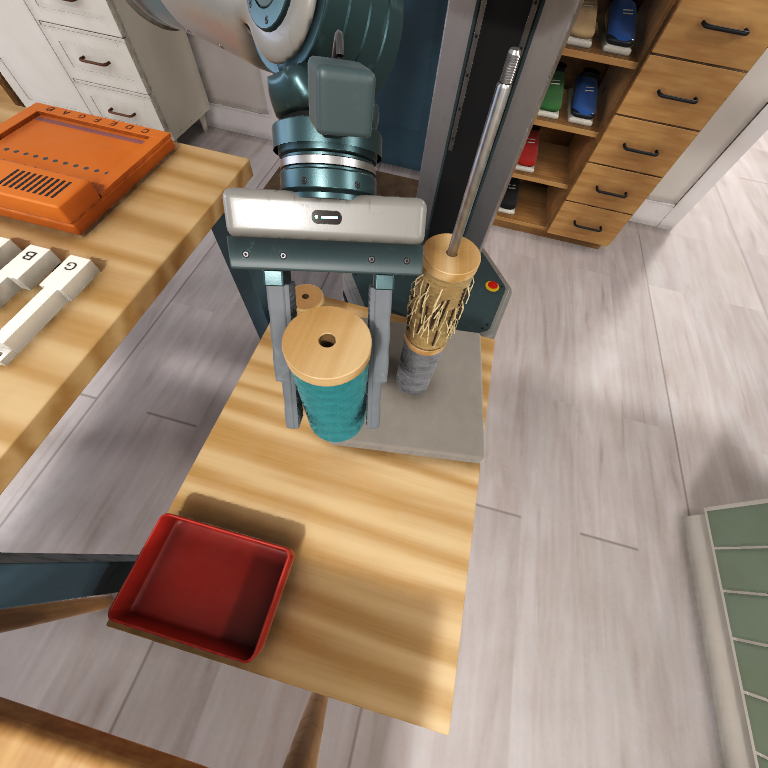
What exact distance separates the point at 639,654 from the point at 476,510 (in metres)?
0.542

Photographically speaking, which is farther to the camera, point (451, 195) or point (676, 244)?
point (676, 244)

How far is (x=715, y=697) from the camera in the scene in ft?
2.793

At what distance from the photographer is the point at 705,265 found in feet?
5.495

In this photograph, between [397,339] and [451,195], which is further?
[451,195]

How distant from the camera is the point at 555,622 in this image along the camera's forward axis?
911 millimetres

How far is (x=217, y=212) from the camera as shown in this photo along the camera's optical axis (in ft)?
1.418

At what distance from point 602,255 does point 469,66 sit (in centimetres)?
133.2

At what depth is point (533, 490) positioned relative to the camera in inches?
42.40

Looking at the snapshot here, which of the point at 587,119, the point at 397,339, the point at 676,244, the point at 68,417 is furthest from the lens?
the point at 676,244

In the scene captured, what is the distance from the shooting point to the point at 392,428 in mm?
527

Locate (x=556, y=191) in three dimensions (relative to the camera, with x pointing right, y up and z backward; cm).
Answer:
(82.9, 92.5, -158.1)

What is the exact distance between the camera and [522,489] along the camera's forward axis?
107.6cm

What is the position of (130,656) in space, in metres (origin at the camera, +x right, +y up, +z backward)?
(-0.627, -0.674, -0.813)

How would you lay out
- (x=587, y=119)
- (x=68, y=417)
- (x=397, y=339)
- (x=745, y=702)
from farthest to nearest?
(x=587, y=119), (x=68, y=417), (x=745, y=702), (x=397, y=339)

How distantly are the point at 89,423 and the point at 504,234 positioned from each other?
1.906m

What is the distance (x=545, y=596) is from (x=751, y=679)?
0.443 meters

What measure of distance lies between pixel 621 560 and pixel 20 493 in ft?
5.901

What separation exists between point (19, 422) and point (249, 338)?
1044 millimetres

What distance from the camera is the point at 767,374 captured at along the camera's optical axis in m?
1.374

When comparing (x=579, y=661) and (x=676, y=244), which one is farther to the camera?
(x=676, y=244)

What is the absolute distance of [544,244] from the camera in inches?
65.36

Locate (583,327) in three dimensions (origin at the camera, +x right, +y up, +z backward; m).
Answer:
(0.862, 0.244, -1.421)
